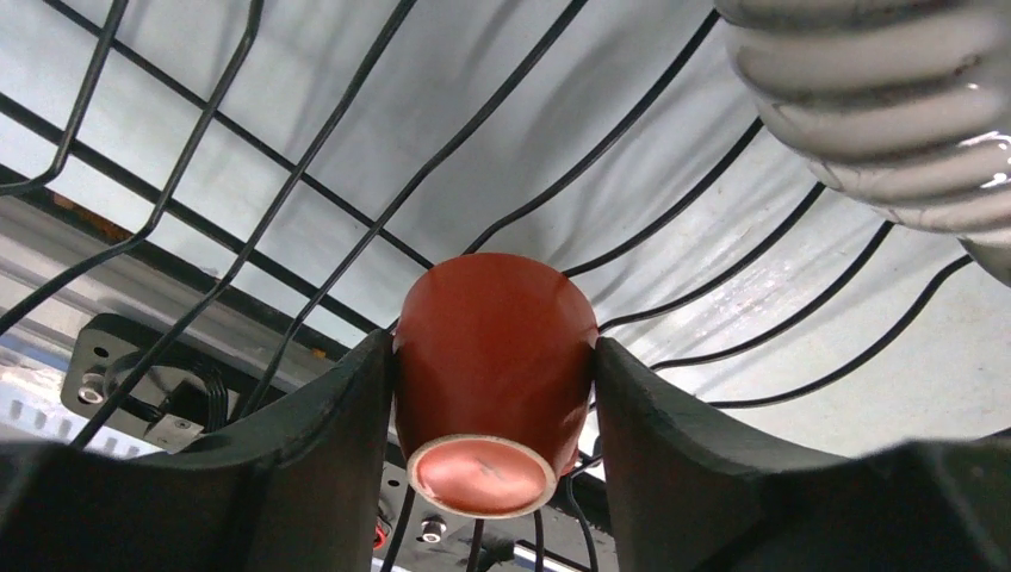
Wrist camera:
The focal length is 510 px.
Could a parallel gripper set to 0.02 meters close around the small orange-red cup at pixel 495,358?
No.
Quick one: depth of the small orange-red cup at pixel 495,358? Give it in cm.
I'd estimate 11.9 centimeters.
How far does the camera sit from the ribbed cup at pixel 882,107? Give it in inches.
About 2.4 inches.
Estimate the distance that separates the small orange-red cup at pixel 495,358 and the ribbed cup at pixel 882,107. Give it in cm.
roughly 8.4 centimeters
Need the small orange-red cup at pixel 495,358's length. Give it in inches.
Estimated 2.7 inches.
